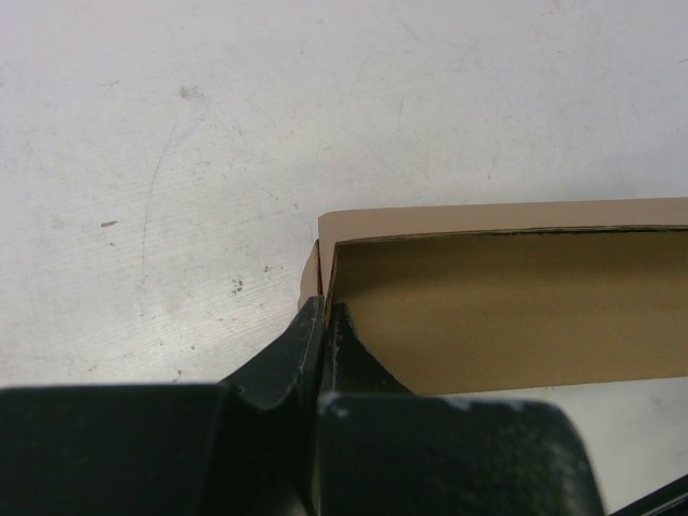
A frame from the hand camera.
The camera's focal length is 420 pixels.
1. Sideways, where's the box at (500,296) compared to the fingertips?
Right 9.1 centimeters
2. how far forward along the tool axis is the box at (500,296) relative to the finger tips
5.2 centimeters
